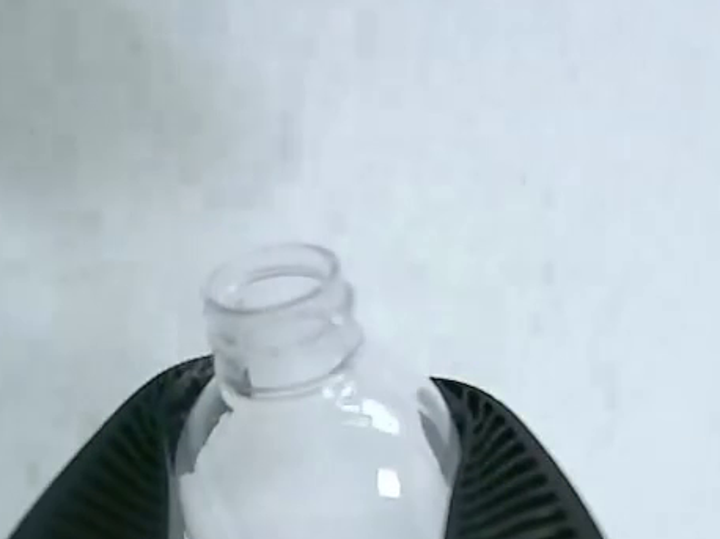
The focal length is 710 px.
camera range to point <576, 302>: 20.3 centimetres
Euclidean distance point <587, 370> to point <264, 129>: 11.5 centimetres
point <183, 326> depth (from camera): 17.5 centimetres
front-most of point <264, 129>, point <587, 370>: point <264, 129>
